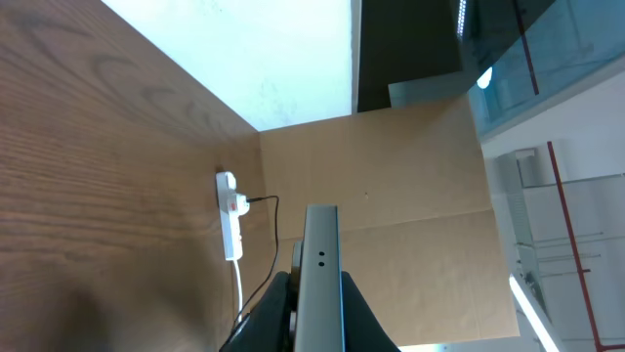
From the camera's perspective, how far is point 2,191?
278 mm

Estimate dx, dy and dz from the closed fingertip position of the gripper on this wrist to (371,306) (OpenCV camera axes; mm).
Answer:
(191, 402, 967)

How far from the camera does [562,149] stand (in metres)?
2.603

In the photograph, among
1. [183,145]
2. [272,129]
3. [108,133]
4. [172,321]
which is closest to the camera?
[108,133]

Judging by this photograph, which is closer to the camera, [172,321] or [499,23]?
[172,321]

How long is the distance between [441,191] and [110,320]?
971mm

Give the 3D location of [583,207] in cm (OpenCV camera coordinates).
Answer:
(233.9, 27.3, 273.3)

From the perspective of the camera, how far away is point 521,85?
276.7 centimetres

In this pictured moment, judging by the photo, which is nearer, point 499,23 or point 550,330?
point 499,23

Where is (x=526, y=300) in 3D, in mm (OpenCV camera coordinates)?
(1895, 1110, 2808)

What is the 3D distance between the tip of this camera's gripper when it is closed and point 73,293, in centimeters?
35.8

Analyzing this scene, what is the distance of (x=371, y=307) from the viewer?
3.484 feet

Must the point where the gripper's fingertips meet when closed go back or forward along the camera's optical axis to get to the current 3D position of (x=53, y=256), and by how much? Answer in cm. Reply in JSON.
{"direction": "forward", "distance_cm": 22.0}

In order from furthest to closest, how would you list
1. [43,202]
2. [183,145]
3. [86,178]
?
[183,145] > [86,178] > [43,202]

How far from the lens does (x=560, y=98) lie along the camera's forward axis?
151.0 centimetres

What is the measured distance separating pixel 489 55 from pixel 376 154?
451 mm

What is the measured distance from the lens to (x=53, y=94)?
1.128 feet

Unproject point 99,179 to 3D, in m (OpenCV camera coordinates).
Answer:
(-0.268, 0.004, 0.390)

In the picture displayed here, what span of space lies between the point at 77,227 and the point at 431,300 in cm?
100.3

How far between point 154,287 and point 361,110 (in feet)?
2.888

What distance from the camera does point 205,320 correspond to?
596mm

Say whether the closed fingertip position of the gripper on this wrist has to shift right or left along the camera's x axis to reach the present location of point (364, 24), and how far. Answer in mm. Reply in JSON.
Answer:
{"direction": "right", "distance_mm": 107}

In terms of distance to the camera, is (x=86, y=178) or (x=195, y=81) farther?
(x=195, y=81)

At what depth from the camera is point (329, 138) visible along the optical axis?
1.158 m

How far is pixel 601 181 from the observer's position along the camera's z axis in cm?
271.4

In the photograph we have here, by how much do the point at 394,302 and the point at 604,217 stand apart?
108.91 inches

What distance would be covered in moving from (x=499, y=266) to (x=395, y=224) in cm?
35.3
